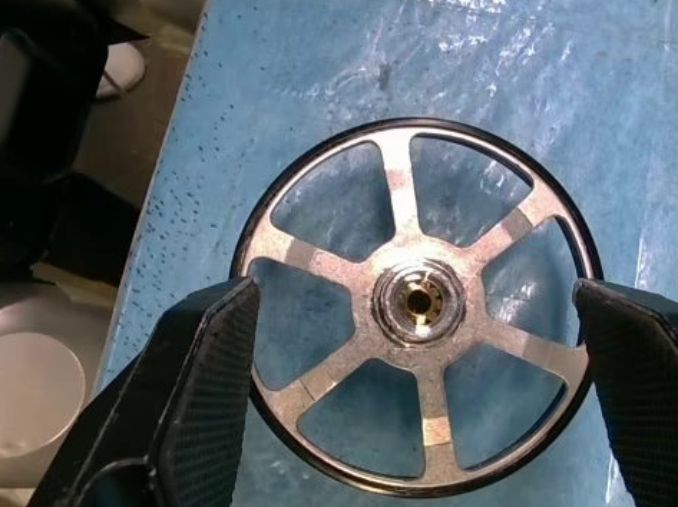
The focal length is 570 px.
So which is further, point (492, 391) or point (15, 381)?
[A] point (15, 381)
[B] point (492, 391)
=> [A] point (15, 381)
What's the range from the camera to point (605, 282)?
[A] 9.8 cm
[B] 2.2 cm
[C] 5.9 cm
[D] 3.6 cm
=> [A] 9.8 cm
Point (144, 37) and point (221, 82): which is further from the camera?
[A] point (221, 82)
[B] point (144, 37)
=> [B] point (144, 37)
